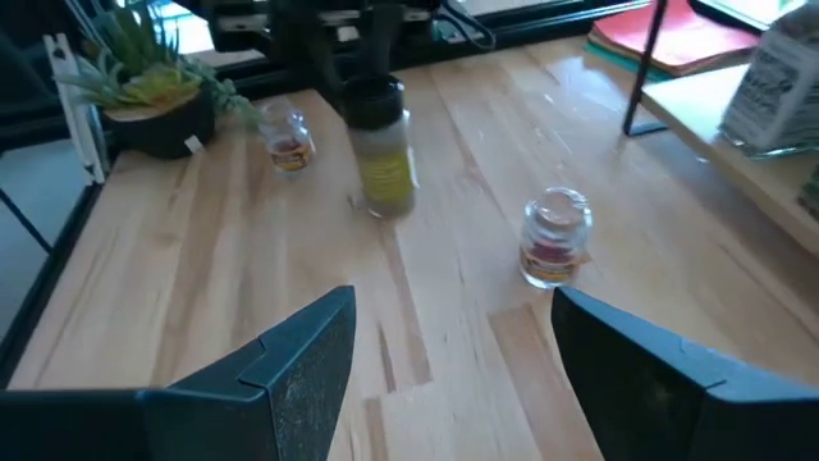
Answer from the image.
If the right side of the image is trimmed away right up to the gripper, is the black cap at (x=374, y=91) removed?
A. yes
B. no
B. no
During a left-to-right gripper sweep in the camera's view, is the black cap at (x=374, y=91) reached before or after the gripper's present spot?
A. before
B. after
A. before
